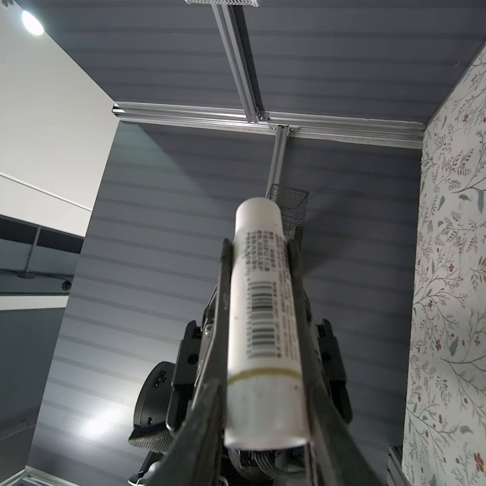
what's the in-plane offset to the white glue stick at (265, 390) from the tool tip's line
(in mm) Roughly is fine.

right 2 mm, up 15 mm

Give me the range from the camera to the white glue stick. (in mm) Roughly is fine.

approximately 79 mm

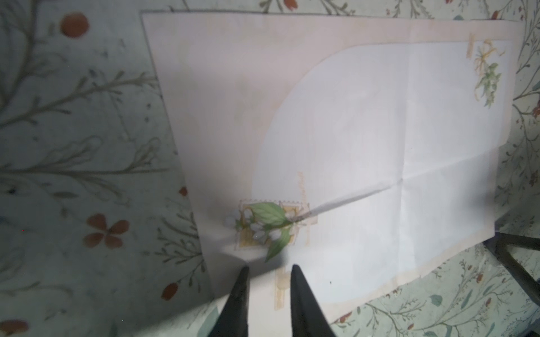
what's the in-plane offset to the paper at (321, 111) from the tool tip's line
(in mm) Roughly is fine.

right 27 mm, up 69 mm

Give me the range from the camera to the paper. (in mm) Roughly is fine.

approximately 94 mm

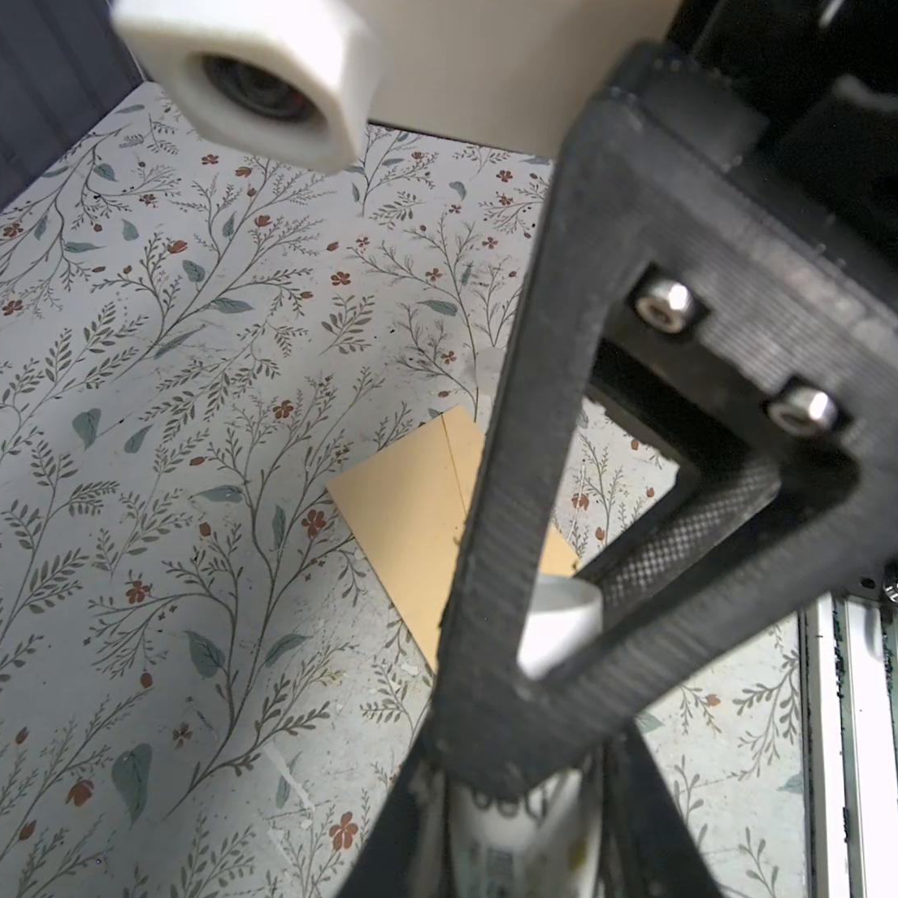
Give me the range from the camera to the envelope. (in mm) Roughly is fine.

approximately 367 mm

